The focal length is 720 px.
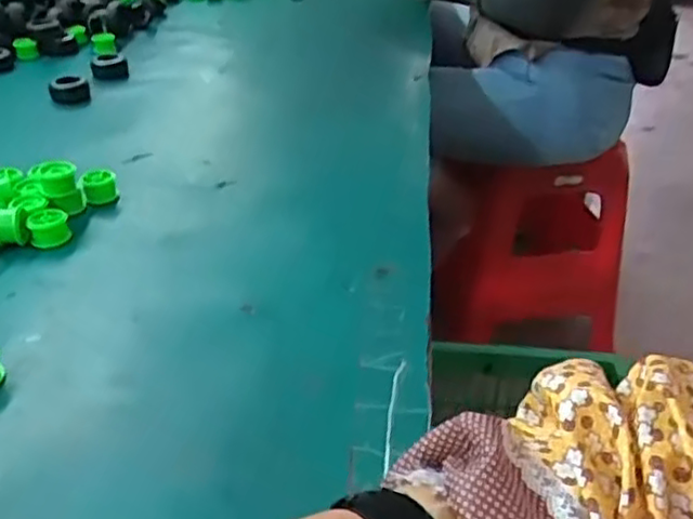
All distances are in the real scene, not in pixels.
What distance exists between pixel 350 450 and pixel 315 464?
0.074 ft

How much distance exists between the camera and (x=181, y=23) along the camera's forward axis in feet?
4.05

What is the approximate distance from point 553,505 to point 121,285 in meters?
0.41

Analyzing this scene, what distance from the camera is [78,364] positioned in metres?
0.49

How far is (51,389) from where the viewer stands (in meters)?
0.48

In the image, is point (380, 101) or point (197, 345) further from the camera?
point (380, 101)

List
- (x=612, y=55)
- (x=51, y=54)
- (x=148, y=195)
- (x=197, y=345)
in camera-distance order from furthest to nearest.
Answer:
(x=612, y=55) → (x=51, y=54) → (x=148, y=195) → (x=197, y=345)

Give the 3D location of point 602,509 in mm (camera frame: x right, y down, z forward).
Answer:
(94, 92, 262)

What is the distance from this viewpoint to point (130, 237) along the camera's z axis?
64.6cm

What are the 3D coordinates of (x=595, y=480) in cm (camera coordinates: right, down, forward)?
(9.3, 8.2, 26.7)

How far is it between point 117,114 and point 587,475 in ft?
3.10

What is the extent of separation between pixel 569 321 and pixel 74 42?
1.25m

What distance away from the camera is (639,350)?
1.82 meters

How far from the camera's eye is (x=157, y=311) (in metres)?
0.54

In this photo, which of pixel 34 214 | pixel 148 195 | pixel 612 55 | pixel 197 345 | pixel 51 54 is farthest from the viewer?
pixel 612 55

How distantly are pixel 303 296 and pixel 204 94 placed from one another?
1.728 ft

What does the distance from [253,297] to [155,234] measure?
14.6 centimetres

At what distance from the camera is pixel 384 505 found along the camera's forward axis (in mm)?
266

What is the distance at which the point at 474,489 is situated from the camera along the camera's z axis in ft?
0.82

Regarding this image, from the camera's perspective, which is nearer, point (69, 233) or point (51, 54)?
point (69, 233)

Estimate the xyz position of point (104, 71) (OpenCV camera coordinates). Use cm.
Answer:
(-34.6, -26.8, 102.4)

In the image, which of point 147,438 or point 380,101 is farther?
point 380,101

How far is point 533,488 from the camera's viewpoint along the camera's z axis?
0.887ft
